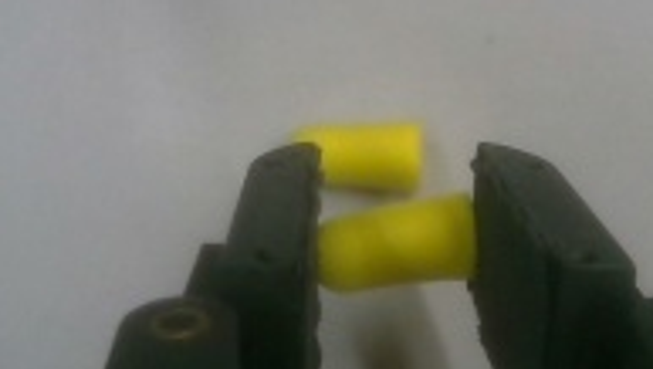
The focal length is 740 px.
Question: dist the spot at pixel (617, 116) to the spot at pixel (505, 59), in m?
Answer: 0.024 m

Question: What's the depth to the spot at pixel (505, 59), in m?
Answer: 0.147 m

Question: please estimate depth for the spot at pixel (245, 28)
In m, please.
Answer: 0.149 m

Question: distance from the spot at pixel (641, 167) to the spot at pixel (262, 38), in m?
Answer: 0.078 m

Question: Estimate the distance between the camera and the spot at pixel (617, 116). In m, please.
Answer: 0.143 m

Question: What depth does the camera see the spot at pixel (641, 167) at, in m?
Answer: 0.139 m

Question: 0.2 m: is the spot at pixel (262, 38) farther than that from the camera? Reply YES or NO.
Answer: NO

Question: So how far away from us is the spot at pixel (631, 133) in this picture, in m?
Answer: 0.142 m

